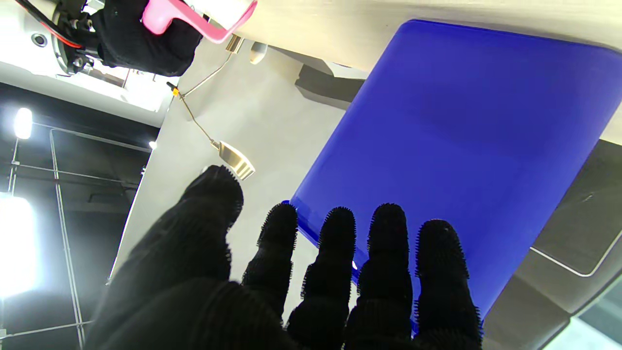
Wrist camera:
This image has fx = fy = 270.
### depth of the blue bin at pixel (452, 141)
8.8 inches.

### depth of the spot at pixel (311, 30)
17.9 inches.

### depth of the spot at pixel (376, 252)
4.9 inches.

